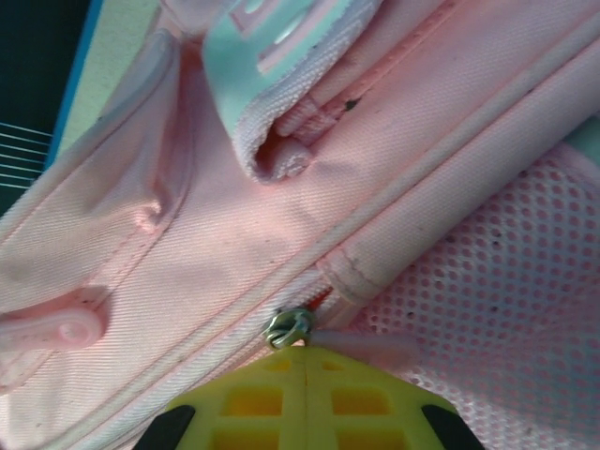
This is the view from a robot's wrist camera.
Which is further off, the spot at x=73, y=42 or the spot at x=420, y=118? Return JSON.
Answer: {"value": "spot at x=73, y=42"}
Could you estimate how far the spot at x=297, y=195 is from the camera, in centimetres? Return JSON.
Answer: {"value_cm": 9.6}
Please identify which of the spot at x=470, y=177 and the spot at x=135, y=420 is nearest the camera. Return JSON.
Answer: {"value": "spot at x=470, y=177"}
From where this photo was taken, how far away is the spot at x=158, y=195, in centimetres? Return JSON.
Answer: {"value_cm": 10.8}
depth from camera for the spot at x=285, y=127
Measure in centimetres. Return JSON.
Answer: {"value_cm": 9.8}
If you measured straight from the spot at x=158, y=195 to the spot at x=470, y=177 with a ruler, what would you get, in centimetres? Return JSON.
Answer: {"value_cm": 8.5}
